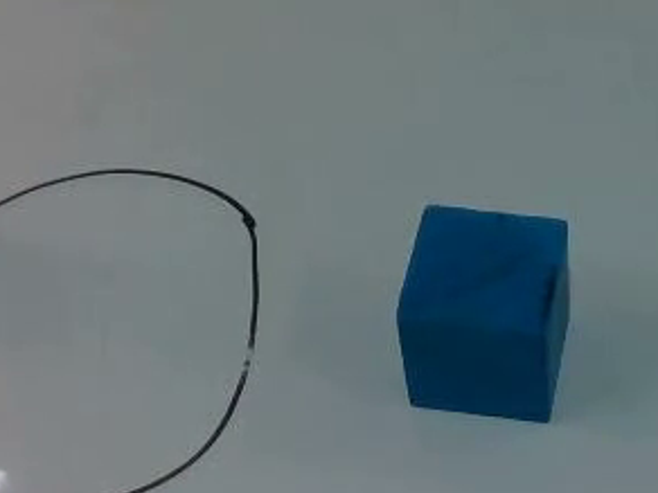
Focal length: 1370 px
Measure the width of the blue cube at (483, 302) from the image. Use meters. 0.056 m
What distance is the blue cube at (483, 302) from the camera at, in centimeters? 43.2 cm
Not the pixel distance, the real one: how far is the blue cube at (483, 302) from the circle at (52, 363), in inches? 6.6 in
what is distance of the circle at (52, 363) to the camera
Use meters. 0.494 m
